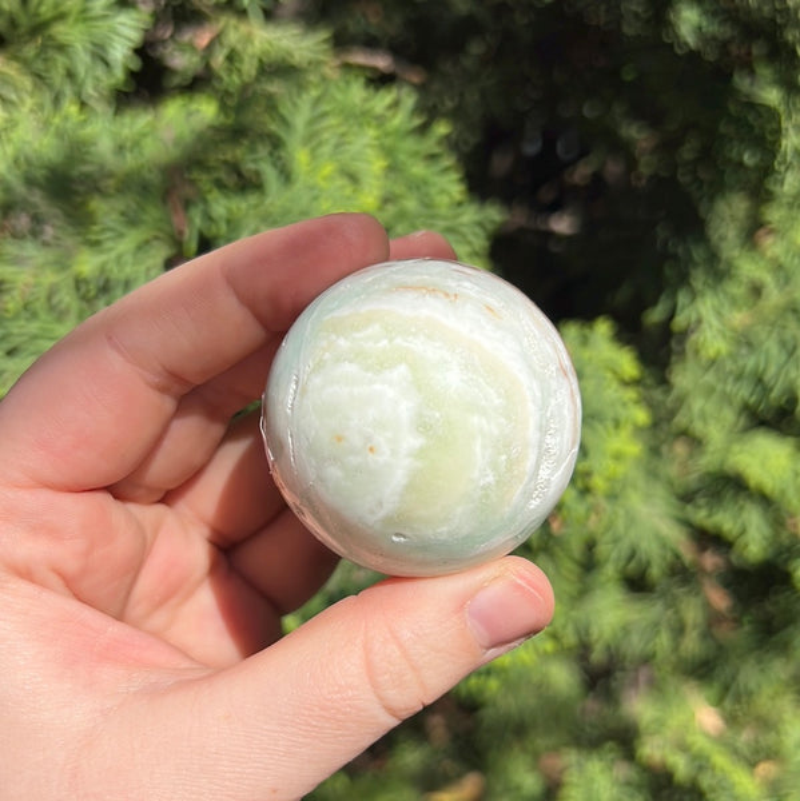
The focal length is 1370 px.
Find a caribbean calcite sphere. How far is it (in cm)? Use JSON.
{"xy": [422, 417], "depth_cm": 22.2}
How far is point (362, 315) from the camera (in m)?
0.230
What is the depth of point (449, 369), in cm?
22.5
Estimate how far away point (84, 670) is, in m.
0.236
